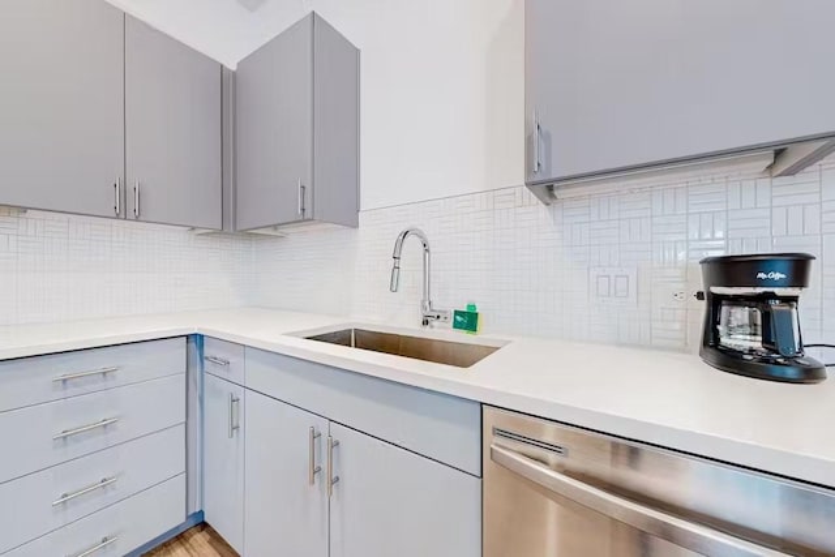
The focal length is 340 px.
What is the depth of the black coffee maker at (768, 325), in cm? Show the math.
Edge pixels: (706, 363), (823, 364)
Real size ≈ 24.9 cm
Apparent size = sqrt((823 - 706)^2 + (364 - 363)^2) = 117 px
Depth = focal length * real size / apparent size = 340 * 24.9 / 117 = 72.4 cm
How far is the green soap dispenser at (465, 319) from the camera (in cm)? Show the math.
Edge pixels: (471, 302), (471, 333)
Real size ≈ 12.1 cm
Apparent size = 333 - 302 = 31 px
Depth = focal length * real size / apparent size = 340 * 12.1 / 31 = 132.7 cm
